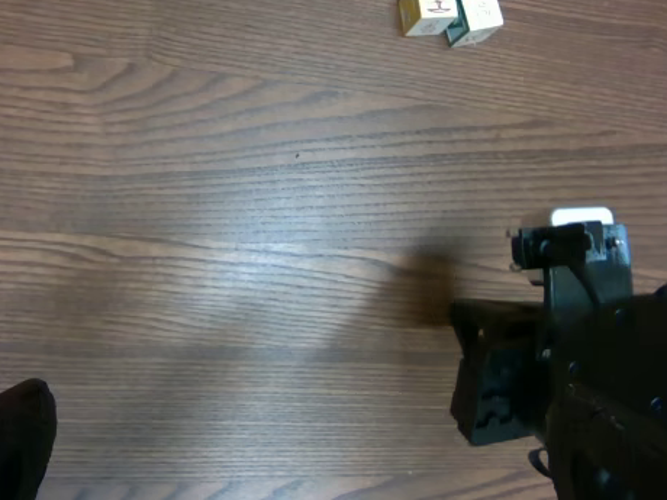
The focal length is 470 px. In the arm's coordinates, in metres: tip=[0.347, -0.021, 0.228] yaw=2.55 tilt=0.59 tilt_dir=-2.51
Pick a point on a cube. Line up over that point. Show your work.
Cube: at (425, 16)
Going straight down, the gripper lands at: (216, 319)
Error right in the picture ~ 0.143 m
Error up in the picture ~ 0.220 m
Picture right, in the arm's axes = (cos(yaw), sin(yaw)) = (cos(2.55), sin(2.55)) = (-0.830, 0.558)
Picture up, in the arm's axes = (-sin(yaw), cos(yaw)) = (-0.558, -0.830)
Move = error right * picture right + error up * picture up = 0.143 * (-0.830, 0.558) + 0.220 * (-0.558, -0.830) = (-0.241, -0.103) m
Target = tip + move = (0.347, -0.021) + (-0.241, -0.103) = (0.106, -0.124) m
Distance to move = sqrt((-0.241)**2 + (-0.103)**2) = 0.262 m
Lined up before the move (within 0.02 m)? 0.262 >= 0.02, so no
